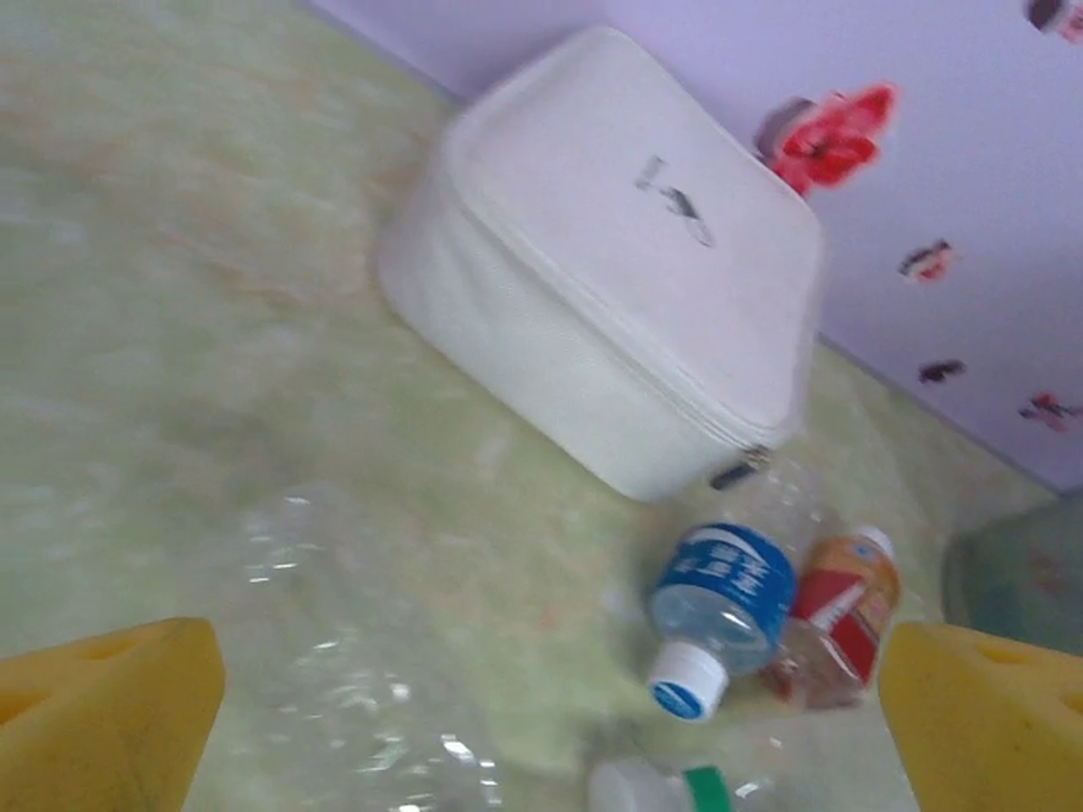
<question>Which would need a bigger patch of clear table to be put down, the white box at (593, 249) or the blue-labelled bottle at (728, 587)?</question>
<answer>the white box</answer>
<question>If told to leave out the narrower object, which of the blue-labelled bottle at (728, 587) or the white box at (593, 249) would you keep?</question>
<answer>the white box</answer>
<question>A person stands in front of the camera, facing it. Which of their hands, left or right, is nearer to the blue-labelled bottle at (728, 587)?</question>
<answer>left</answer>
